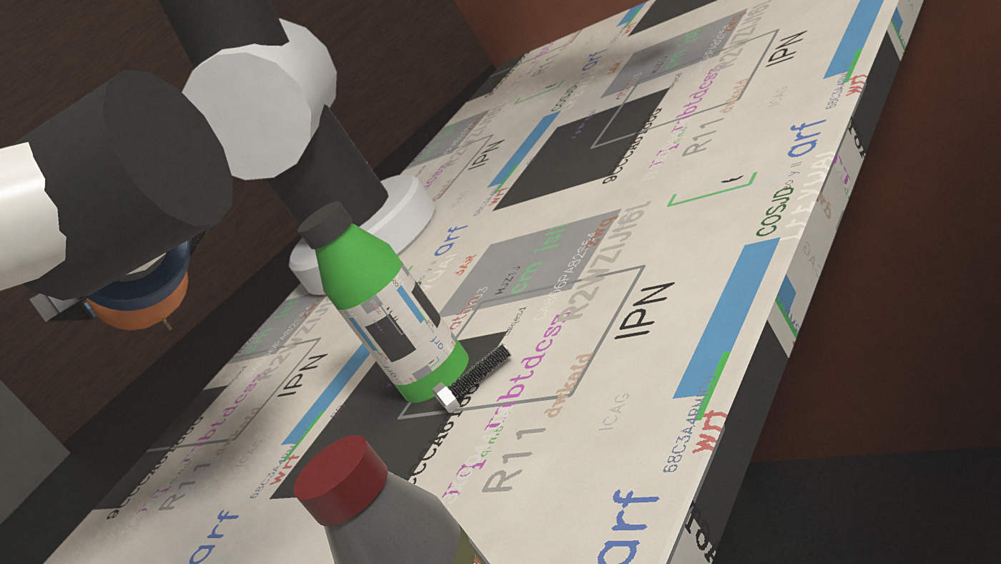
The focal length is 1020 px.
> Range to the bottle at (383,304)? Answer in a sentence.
The distance from the camera to the bottle at (383,304) is 60.0 cm.
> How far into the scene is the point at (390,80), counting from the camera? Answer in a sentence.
The point at (390,80) has a depth from the camera of 436.5 cm.
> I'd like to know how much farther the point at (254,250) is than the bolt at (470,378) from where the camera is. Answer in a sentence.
The front-to-back separation from the bolt at (470,378) back to the point at (254,250) is 338.1 cm.
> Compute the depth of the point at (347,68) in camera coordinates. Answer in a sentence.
Measured from the camera, the point at (347,68) is 423.8 cm away.
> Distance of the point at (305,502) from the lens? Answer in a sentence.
The point at (305,502) sits 33.9 cm from the camera.
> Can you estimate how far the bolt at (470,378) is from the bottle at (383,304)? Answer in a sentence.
Going straight from the bottle at (383,304) to the bolt at (470,378) covers 6.7 cm.
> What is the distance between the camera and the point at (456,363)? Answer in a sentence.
Measured from the camera, the point at (456,363) is 62.9 cm away.
